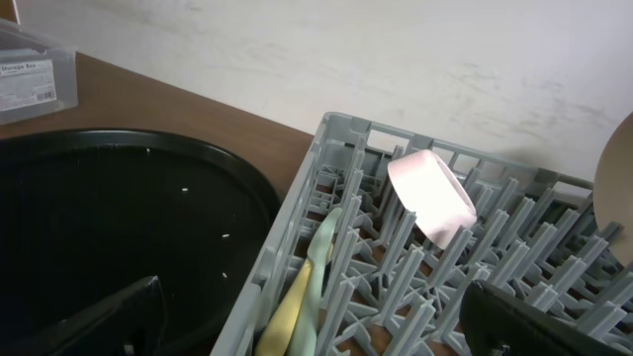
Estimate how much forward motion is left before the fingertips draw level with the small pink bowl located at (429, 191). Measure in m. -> 0.223 meters along the approach axis.
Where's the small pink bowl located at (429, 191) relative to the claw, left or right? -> Hmm, right.
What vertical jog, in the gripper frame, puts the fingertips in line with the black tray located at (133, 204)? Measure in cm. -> In the gripper's frame, the vertical correction needed to align with the black tray located at (133, 204) is 10.5 centimeters down.
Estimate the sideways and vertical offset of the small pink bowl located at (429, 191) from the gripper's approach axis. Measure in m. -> Shift 0.118 meters to the right and 0.080 meters down.
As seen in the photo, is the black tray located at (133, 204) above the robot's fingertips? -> Yes.
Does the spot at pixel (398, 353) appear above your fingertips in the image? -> No.
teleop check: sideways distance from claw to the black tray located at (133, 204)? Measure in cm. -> Just about 20.3 centimeters to the left.
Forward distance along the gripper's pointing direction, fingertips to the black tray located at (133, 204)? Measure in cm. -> Something like 23.8 centimeters.
